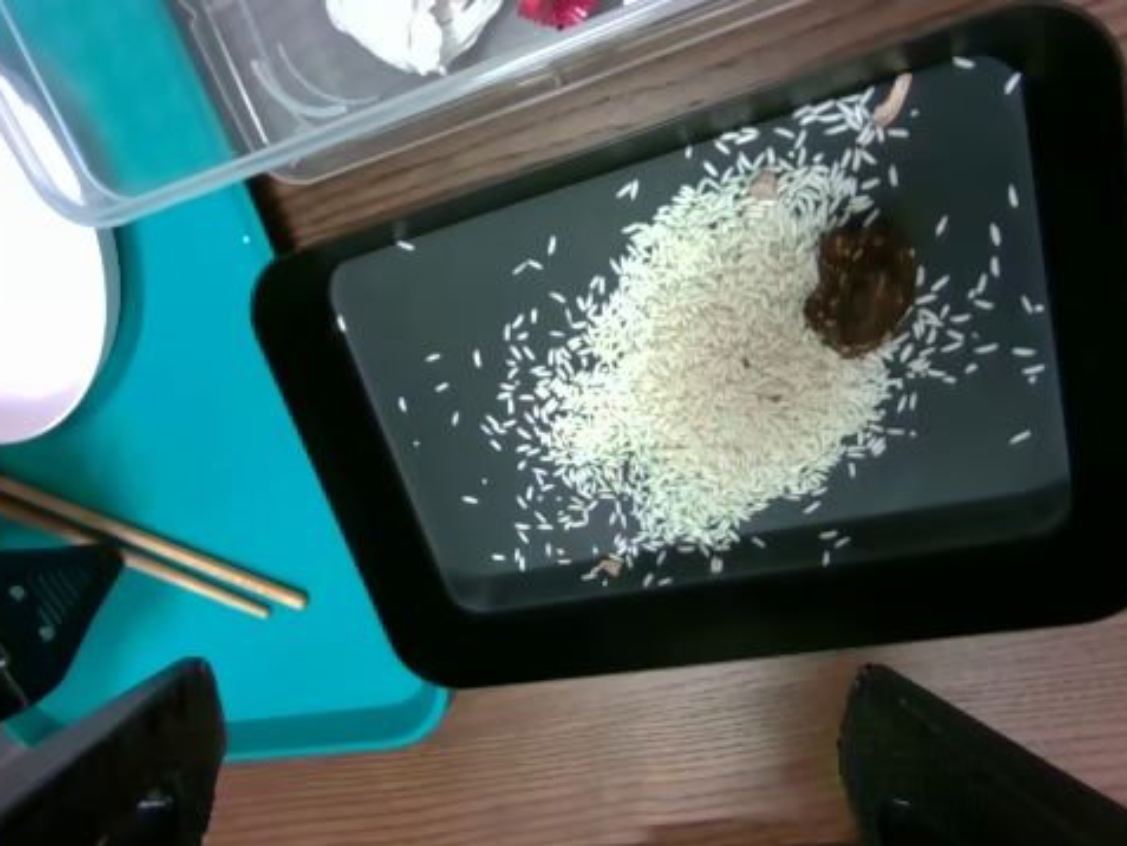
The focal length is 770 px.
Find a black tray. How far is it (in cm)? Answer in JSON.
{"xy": [976, 556], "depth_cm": 28.2}
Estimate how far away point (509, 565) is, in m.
0.34
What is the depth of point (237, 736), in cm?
41.6
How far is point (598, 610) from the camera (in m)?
0.33
